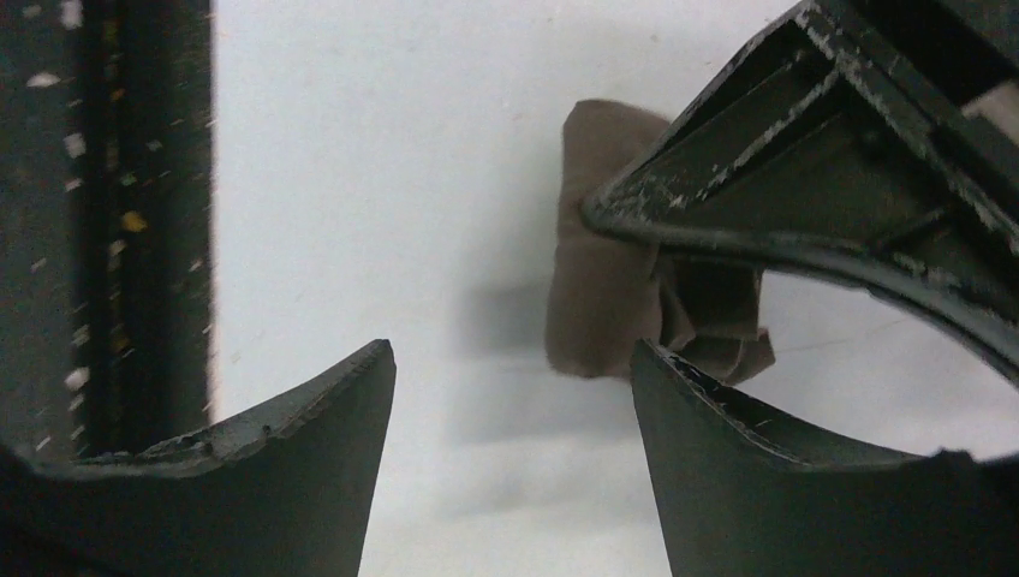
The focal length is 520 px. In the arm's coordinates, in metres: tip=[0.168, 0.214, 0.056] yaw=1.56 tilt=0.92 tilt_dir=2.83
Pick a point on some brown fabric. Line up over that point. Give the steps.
Brown fabric: at (631, 293)
Spot straight below the gripper: (468, 334)
Gap right in the image: about 0.042 m
Gap up in the image: about 0.016 m
Image right, in the arm's axes = (cos(yaw), sin(yaw)) = (cos(1.56), sin(1.56)) = (0.011, 1.000)
Image up, in the arm's axes = (-sin(yaw), cos(yaw)) = (-1.000, 0.011)
Move = gap right * image right + gap up * image up = 0.042 * (0.011, 1.000) + 0.016 * (-1.000, 0.011) = (-0.016, 0.042) m
Goal = tip + move = (0.168, 0.214) + (-0.016, 0.042) = (0.152, 0.256) m
Distance to move = sqrt((-0.016)^2 + 0.042^2) = 0.045 m
Lined up already (within 0.02 m)? 0.045 >= 0.02, so no
